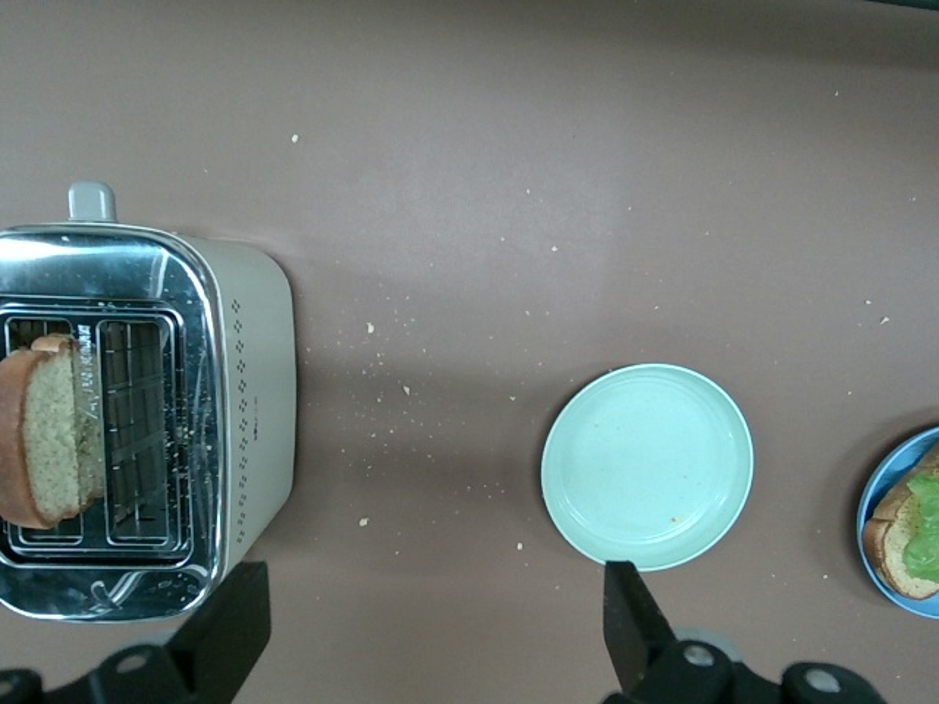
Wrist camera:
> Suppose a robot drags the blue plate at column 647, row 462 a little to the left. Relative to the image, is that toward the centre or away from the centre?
toward the centre
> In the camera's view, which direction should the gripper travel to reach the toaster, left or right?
left
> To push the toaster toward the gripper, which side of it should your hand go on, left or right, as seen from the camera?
left
